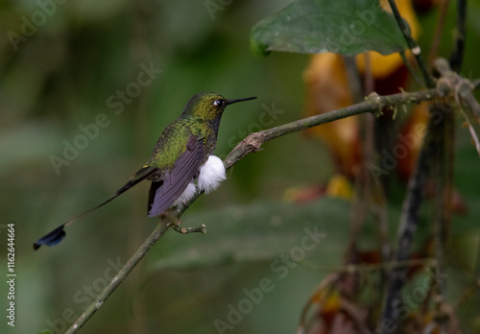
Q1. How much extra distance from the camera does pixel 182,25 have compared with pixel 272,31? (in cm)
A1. approx. 24.1cm

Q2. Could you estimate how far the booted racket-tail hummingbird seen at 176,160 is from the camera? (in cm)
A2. approx. 42.9cm

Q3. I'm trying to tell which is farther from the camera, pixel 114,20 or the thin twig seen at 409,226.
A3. pixel 114,20

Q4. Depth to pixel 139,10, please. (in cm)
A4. approx. 72.0cm

